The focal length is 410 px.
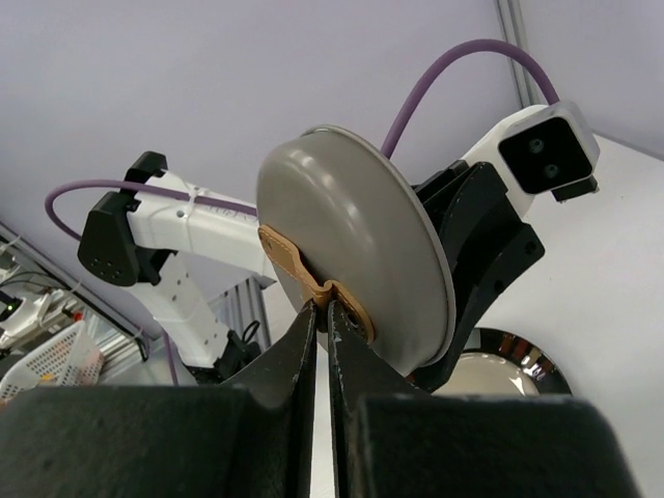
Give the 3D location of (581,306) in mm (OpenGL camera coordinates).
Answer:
(326, -71, -527)

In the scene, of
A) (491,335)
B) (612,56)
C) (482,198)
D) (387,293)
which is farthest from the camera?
(612,56)

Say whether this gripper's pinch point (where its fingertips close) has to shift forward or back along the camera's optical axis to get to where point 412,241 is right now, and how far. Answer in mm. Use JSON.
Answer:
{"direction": "back", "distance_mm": 21}

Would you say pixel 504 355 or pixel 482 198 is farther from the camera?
pixel 504 355

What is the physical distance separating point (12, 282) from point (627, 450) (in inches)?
40.03

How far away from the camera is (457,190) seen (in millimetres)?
228

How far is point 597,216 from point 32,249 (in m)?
1.00

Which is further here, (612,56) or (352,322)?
(612,56)

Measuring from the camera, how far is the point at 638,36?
0.56m

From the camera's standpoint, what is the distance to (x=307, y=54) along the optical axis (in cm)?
72.4

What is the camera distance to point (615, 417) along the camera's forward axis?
0.43m

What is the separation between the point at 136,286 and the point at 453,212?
0.38 meters

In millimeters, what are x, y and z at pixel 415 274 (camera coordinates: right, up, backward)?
(26, -7, -129)

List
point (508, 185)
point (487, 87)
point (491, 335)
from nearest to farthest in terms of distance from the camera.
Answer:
point (508, 185)
point (491, 335)
point (487, 87)

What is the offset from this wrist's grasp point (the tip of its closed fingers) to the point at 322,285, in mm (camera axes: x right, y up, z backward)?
(0, 8, -1)

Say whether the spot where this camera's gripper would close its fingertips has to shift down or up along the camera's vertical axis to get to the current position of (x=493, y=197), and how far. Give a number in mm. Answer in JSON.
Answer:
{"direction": "up", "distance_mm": 51}

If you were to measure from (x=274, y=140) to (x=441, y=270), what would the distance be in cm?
71.3

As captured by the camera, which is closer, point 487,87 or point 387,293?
point 387,293

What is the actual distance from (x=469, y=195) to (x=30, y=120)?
29.72 inches

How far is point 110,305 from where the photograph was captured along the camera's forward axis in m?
0.90

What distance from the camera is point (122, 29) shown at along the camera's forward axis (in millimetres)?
634

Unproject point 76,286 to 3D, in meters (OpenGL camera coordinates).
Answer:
(-0.529, -0.071, -0.834)

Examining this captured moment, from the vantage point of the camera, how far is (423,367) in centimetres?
17.3

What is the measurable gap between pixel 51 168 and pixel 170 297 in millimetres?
435

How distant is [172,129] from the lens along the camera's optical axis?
0.73m

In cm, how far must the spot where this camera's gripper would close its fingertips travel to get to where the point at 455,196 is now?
11.0

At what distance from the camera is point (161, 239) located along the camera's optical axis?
0.39 metres
